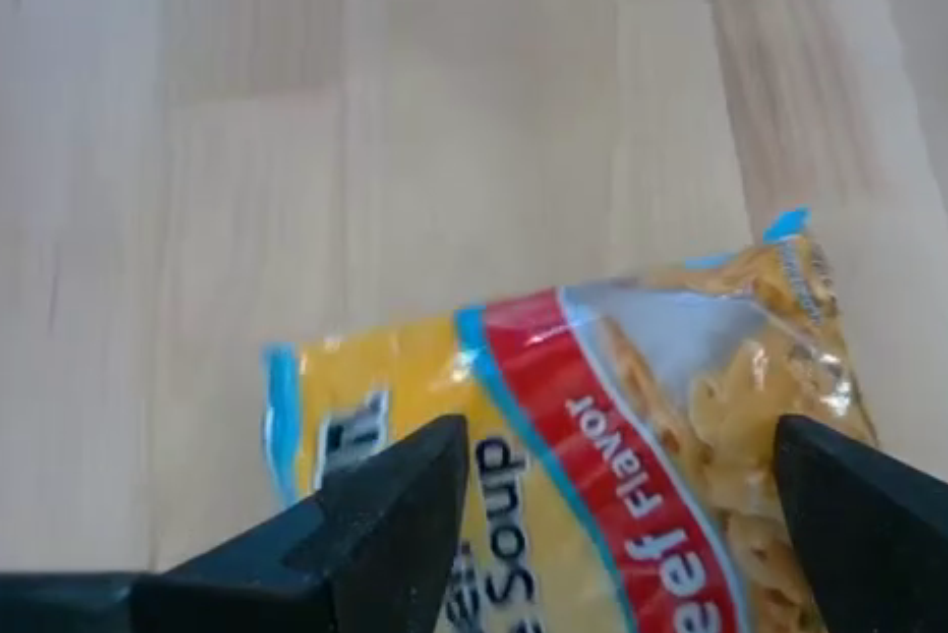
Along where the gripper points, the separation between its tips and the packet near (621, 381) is 0.010 m.
